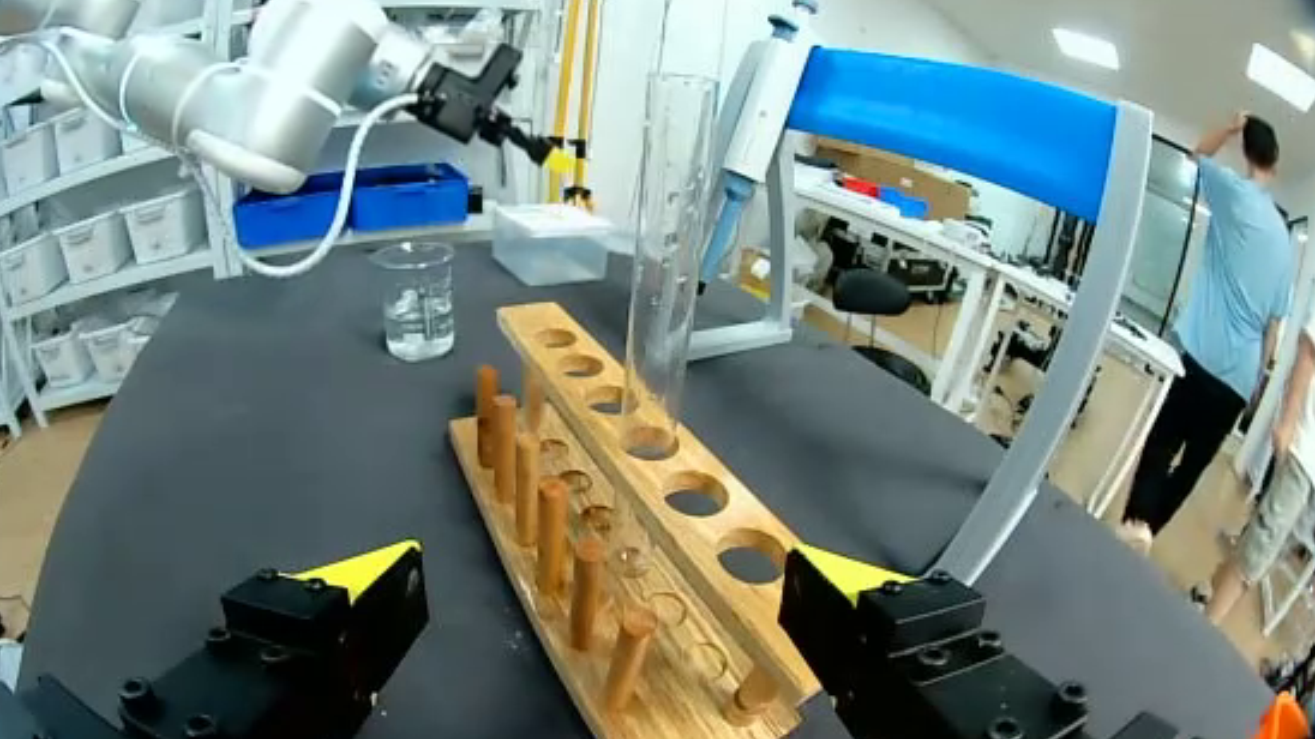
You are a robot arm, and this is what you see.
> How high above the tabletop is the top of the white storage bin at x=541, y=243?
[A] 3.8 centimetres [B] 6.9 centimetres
B
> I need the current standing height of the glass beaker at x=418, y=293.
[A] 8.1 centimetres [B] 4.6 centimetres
A
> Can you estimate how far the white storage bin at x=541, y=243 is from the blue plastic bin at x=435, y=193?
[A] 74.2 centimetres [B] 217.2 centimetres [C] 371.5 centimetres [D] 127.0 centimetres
D
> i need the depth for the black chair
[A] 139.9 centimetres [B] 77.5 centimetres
A
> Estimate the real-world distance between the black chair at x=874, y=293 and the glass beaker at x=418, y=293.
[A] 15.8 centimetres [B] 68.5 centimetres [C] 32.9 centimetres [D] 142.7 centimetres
D
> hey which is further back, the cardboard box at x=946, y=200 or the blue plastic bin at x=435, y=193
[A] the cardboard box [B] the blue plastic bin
A
